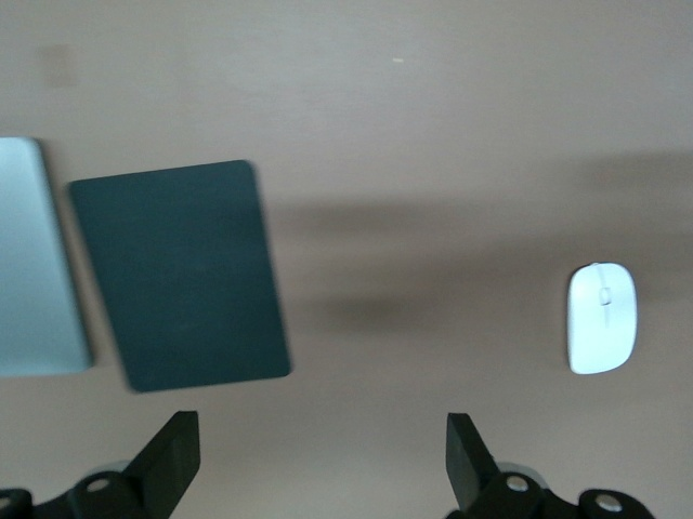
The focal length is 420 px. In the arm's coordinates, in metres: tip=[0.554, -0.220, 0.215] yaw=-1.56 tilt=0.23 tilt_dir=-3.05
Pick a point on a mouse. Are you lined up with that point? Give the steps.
Mouse: at (602, 302)
Spot straight below the gripper: (333, 254)
Offset right in the image ≈ 0.243 m
Offset up in the image ≈ -0.044 m
Image right, in the arm's axes = (cos(yaw), sin(yaw)) = (cos(-1.56), sin(-1.56)) = (0.011, -1.000)
Image up, in the arm's axes = (-sin(yaw), cos(yaw)) = (1.000, 0.011)
Move = offset right × image right + offset up × image up = 0.243 × (0.011, -1.000) + (-0.044) × (1.000, 0.011) = (-0.041, -0.243) m
New position = tip + move = (0.554, -0.220) + (-0.041, -0.243) = (0.513, -0.463) m
Length of the move = √((-0.041)² + (-0.243)²) = 0.246 m
Lined up (within 0.02 m)? 0.246 ≥ 0.02, so no
